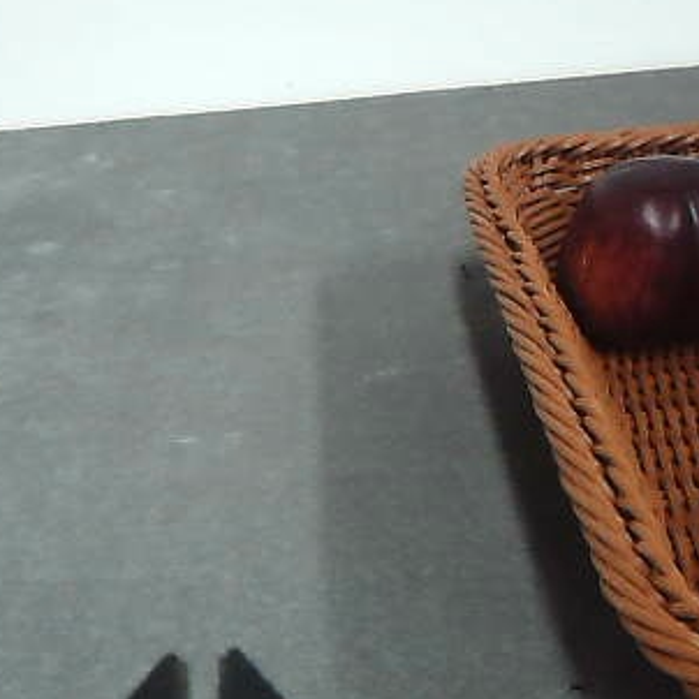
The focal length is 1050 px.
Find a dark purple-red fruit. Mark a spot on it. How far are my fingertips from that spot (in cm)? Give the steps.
Where the fingertips would meet: pixel (213, 684), depth: about 12.3 cm
Dark purple-red fruit: pixel (658, 246), depth: about 34.2 cm
Forward = object depth - fingertip depth = 34.2 - 12.3 = 21.9 cm
Right of the fingertips: about 14.6 cm
Down from the fingertips: about -9.0 cm
Distance = sqrt(forward^2 + right^2 + down^2) = sqrt(21.9^2 + 14.6^2 + (-9.0)^2) = 27.8 cm
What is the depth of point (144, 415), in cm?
40.1
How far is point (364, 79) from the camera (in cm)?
71.0
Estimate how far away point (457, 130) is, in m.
0.638
